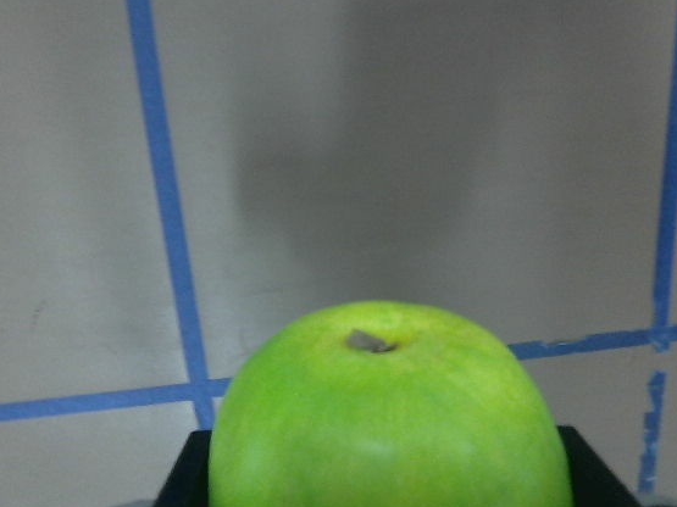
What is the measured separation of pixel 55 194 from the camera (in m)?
0.258

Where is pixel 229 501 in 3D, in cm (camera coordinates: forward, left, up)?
(13.0, 2.5, -5.7)

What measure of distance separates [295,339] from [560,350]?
0.627ft

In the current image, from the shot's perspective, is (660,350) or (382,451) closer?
(382,451)

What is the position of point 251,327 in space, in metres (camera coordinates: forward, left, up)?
(0.287, 0.044, -0.037)

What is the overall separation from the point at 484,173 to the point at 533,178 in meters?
0.025

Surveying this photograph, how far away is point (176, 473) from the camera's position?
0.125 m

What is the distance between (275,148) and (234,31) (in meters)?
0.053

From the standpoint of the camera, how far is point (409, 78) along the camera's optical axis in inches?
10.11

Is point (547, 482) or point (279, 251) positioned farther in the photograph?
point (279, 251)

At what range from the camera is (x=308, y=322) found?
0.595 feet

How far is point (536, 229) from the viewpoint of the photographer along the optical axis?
28.4cm

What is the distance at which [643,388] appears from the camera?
319mm

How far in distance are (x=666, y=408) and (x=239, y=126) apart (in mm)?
282

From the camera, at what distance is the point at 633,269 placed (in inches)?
11.65

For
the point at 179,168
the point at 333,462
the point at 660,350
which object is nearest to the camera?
the point at 333,462

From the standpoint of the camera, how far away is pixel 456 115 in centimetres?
26.4

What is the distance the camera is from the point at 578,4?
0.254 m

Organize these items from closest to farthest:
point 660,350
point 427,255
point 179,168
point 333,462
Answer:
point 333,462, point 179,168, point 427,255, point 660,350

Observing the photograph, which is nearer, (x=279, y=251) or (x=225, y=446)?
(x=225, y=446)

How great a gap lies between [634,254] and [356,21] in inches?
7.23

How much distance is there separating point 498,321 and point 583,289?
0.047 m

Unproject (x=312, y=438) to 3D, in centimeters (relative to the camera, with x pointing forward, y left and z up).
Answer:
(13.2, 0.6, -4.3)
